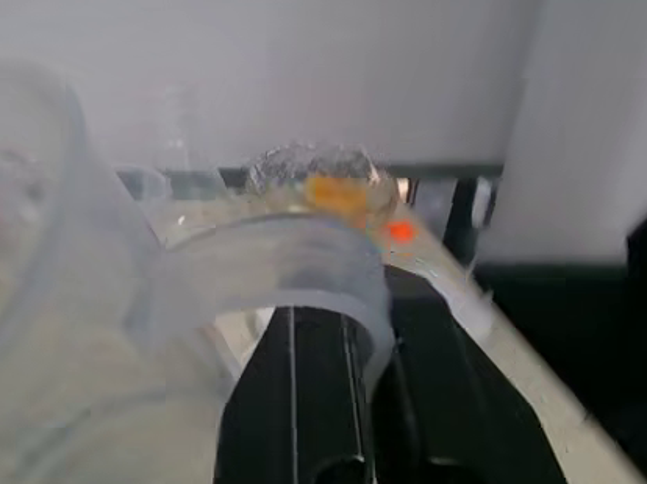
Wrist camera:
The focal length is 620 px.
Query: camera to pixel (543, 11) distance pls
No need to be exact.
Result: 34 inches or so.
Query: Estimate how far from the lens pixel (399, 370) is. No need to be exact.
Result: 3 inches from the camera.
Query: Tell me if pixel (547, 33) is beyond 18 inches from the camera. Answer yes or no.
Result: Yes
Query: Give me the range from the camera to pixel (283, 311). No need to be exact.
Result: 3 inches.
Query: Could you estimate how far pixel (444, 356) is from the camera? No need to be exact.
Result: Roughly 3 inches.
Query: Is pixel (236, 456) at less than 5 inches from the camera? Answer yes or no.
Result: Yes
